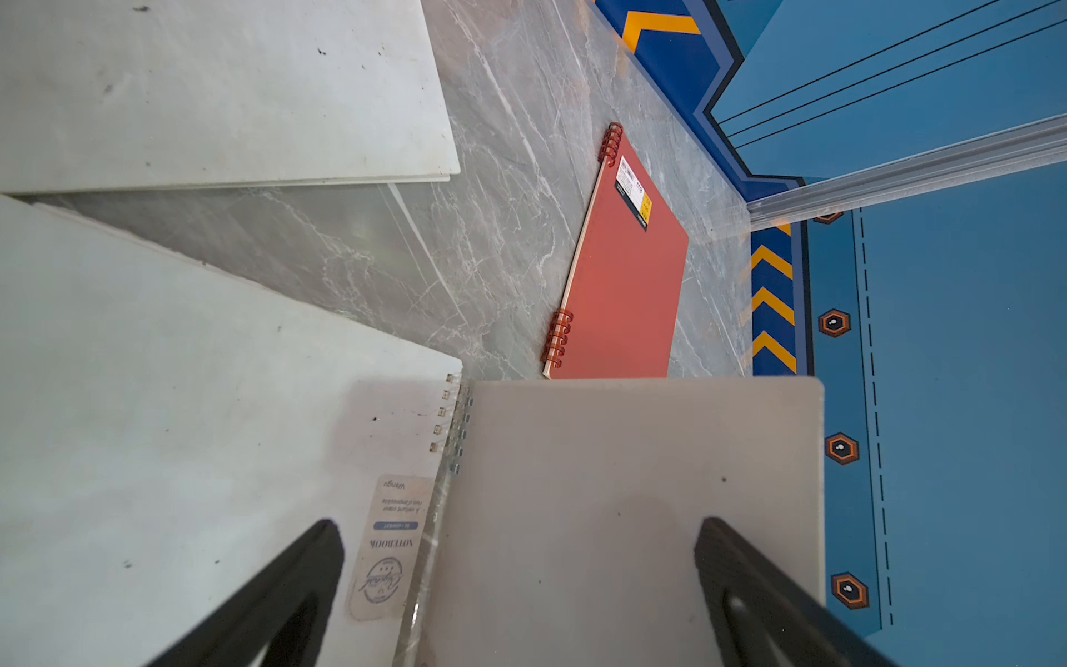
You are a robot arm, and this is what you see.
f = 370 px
From this photo, how wide is the label? -> Roughly 0.032 m
Is the label or is the red notebook the farther one from the camera? -> The red notebook
